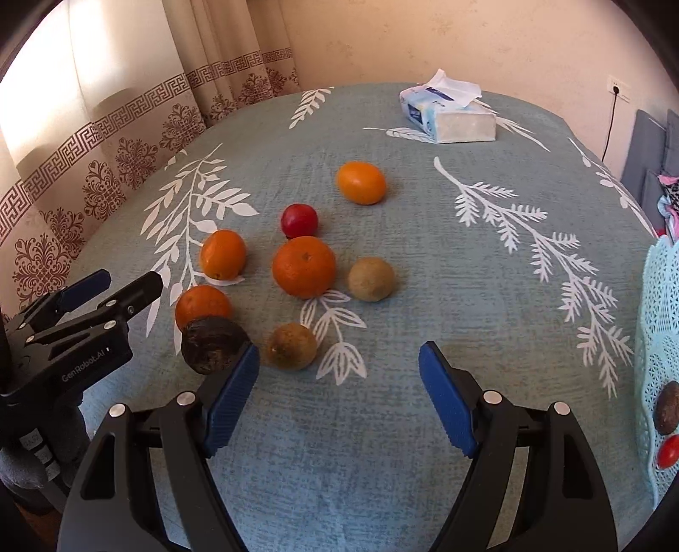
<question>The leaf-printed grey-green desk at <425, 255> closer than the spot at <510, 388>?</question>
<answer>no</answer>
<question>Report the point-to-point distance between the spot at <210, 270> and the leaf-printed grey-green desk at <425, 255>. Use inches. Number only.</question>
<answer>6.1</answer>
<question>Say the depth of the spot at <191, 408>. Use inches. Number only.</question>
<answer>2.6</answer>
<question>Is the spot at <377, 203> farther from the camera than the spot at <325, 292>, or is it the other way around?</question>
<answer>spot at <377, 203></answer>
